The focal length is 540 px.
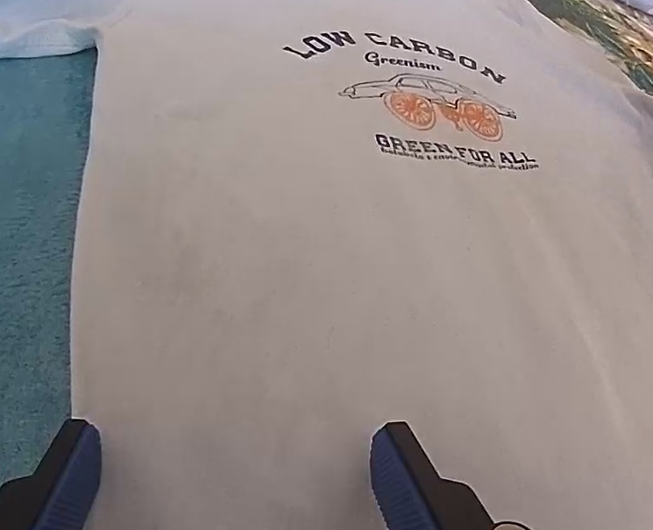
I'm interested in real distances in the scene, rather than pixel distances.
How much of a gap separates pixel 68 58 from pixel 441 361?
203 millimetres

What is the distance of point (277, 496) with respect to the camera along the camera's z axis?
0.12 meters

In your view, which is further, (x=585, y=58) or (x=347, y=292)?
(x=585, y=58)

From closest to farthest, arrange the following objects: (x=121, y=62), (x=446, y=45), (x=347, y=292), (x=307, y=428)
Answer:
(x=307, y=428), (x=347, y=292), (x=121, y=62), (x=446, y=45)

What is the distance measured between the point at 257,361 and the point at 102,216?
0.07m

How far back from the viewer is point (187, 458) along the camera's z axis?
120 mm

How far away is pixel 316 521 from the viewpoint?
0.12 metres

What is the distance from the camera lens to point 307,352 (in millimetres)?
147

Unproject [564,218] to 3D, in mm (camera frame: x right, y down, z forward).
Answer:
(109, -21, 226)

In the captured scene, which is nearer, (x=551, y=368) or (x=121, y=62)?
(x=551, y=368)

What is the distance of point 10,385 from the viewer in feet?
0.39

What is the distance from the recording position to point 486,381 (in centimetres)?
15.9

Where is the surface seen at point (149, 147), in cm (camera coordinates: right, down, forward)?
(-6.1, -4.2, 17.9)

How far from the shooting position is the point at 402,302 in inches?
6.62

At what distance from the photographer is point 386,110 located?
236 mm

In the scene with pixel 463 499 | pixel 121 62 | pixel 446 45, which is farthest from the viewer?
pixel 446 45

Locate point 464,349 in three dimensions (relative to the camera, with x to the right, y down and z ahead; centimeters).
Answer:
(4.4, 2.6, 16.4)

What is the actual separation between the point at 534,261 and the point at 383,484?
0.12 m

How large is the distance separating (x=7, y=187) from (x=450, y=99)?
20.7 centimetres

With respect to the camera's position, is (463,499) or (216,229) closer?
(463,499)

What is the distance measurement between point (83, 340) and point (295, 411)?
59 mm

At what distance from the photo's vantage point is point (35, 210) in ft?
0.51

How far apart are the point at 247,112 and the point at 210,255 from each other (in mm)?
76
